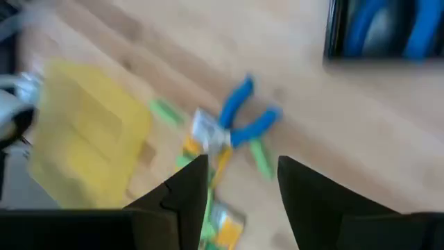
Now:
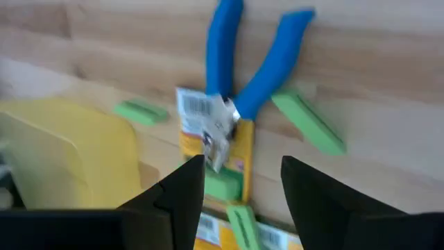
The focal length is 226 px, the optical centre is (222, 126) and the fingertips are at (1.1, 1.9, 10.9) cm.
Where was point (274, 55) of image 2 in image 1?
[260, 123]
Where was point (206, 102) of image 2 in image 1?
[213, 127]
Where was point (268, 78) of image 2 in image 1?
[253, 131]
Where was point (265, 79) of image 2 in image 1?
[252, 131]
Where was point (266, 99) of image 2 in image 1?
[247, 140]
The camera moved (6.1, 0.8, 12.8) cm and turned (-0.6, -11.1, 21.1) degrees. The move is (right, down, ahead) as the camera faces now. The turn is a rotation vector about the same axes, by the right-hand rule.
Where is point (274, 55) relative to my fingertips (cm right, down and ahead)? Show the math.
Match in image 1: (260, 123)
Lens distortion: small
Without the rotation = (260, 123) rotated by (0.6, 11.1, -21.1) degrees = (302, 98)
Parallax in y = 98 - 55 = 43 px
Pixels from centre = 98 - 126 = -28 px
Depth = (focal length × move down - pixels from centre × move ahead) / parallax = (226 × 0.8 - (-28) × 12.8) / 43 = (180.8 - (-358.4)) / 43 = 539.2 / 43 = 12.5 cm
Right of the camera = (x - centre x) × depth / focal length = (274 - 222) × 12.5 / 226 = 2.9 cm
Down from the camera = (y - centre y) × depth / focal length = (55 - 126) × 12.5 / 226 = -3.9 cm
From the fingertips = (right, down, depth) - fingertips = (2.9, -3.9, 12.5) - (1.1, 1.9, 10.9) = (1.8, -5.8, 1.6) cm
If I closed now, would that point be between the fingertips? no
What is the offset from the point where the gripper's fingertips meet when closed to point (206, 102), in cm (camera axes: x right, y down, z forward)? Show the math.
Match in image 1: (213, 127)
Lens distortion: small
Without the rotation = (213, 127) rotated by (0.6, 11.1, -21.1) degrees = (257, 120)
Parallax in x = 257 - 206 = 51 px
Pixels from centre = 257 - 222 = 35 px
Depth = (focal length × move right - pixels from centre × move ahead) / parallax = (226 × 6.1 - 35 × 12.8) / 51 = (1378.6 - 448) / 51 = 930.6 / 51 = 18.2 cm
Right of the camera = (x - centre x) × depth / focal length = (206 - 222) × 18.2 / 226 = -1.3 cm
Down from the camera = (y - centre y) × depth / focal length = (102 - 126) × 18.2 / 226 = -1.9 cm
From the fingertips = (right, down, depth) - fingertips = (-1.3, -1.9, 18.2) - (1.1, 1.9, 10.9) = (-2.4, -3.8, 7.3) cm
If I closed now, would that point be between the fingertips? no
